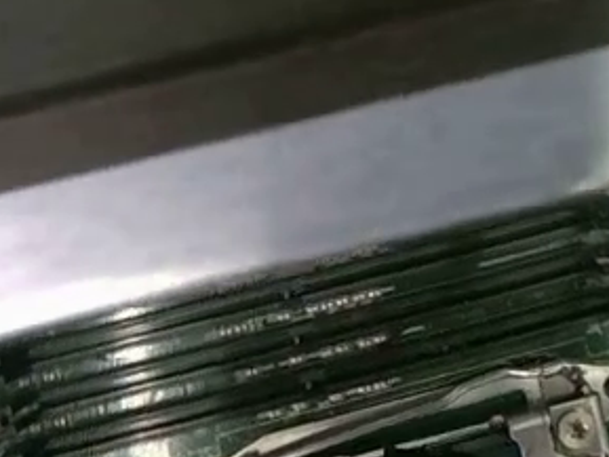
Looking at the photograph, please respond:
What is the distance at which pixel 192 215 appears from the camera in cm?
4.0

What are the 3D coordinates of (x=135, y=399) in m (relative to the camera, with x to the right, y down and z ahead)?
(-0.037, 0.038, 0.192)

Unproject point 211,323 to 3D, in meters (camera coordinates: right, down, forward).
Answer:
(-0.020, 0.021, 0.191)

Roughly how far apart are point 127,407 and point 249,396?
0.03m

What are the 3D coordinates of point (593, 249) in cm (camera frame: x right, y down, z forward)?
(6.6, 0.5, 18.5)

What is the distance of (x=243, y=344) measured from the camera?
0.625ft

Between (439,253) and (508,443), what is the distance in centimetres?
4.6

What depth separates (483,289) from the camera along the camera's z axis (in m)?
0.19

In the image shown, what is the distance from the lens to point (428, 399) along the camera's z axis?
0.618 feet

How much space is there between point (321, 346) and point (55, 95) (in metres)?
0.15

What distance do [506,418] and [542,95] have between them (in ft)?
0.52

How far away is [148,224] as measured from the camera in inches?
1.57

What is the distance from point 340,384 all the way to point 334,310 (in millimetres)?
17

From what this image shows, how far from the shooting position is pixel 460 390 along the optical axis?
18.7 centimetres

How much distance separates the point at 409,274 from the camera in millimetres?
188

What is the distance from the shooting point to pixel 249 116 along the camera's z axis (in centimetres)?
3.9

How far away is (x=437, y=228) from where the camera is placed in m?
0.04

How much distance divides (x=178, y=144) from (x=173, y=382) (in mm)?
159
